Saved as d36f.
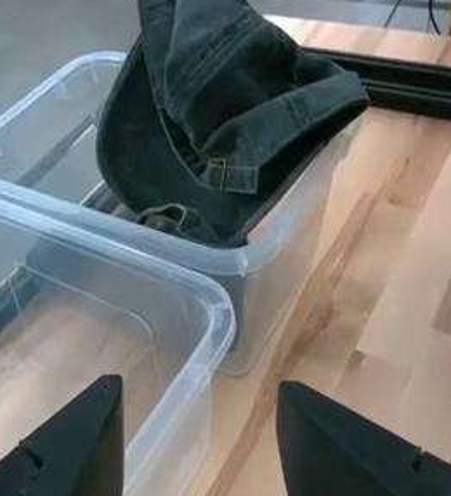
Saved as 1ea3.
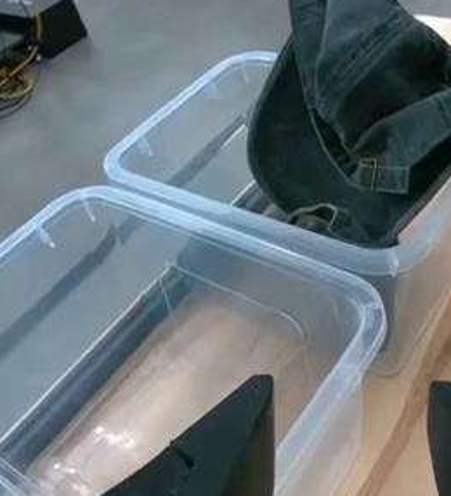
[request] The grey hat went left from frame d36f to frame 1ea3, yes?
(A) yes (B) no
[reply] B
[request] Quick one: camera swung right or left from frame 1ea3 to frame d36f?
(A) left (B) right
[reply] B
